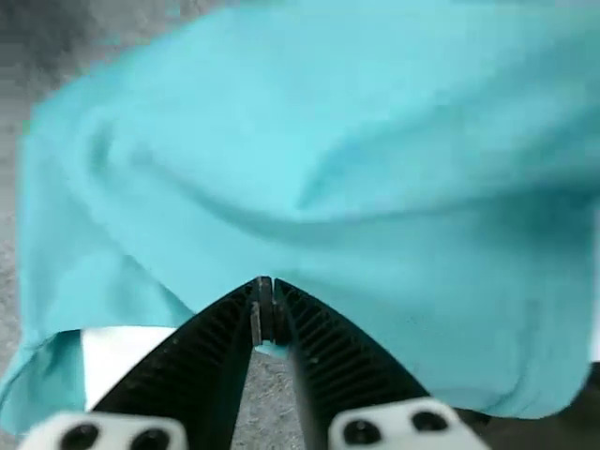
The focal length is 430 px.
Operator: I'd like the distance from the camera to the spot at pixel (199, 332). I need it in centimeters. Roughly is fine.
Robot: 10 cm, roughly.
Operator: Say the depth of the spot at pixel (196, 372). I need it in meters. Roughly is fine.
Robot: The spot at pixel (196, 372) sits about 0.09 m away.
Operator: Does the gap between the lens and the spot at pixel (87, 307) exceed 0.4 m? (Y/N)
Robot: N
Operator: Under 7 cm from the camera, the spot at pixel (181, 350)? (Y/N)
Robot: N
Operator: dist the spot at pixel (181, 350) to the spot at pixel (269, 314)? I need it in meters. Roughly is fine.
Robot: 0.03 m
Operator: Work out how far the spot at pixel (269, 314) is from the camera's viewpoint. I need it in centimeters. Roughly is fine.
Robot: About 12 cm from the camera.
